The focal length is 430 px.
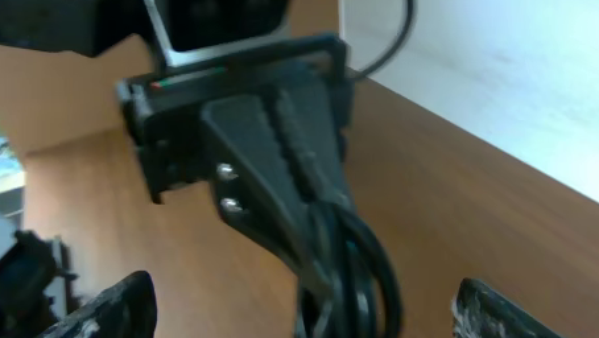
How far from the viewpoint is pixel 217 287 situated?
58.3 cm

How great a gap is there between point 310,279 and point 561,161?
69.9cm

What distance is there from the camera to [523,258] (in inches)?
22.79

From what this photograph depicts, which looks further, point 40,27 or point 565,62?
point 565,62

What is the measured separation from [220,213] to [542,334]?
0.463 ft

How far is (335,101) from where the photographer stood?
0.194m

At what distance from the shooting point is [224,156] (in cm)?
15.8

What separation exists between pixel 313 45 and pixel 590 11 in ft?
1.886

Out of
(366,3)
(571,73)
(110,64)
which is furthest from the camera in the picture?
(366,3)

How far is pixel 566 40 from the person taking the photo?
61.2 cm

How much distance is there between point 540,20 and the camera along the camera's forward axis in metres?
0.639

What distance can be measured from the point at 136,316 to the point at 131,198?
727 mm

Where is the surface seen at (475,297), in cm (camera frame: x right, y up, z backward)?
(3.5, -2.5, -8.5)

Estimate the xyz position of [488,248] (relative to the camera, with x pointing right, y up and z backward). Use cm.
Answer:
(26.4, -11.1, -59.8)

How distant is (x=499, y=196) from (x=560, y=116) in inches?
6.18

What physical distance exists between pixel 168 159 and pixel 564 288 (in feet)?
1.799

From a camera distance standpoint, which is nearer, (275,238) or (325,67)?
(275,238)

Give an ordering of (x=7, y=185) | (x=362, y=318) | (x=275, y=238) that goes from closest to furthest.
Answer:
(x=362, y=318) < (x=275, y=238) < (x=7, y=185)

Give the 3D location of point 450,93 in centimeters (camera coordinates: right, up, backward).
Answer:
(30.9, 15.6, -86.3)

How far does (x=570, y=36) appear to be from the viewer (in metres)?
0.606

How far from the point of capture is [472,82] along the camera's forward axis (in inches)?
31.60

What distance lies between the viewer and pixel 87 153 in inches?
35.77

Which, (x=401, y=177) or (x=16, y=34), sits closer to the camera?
(x=16, y=34)
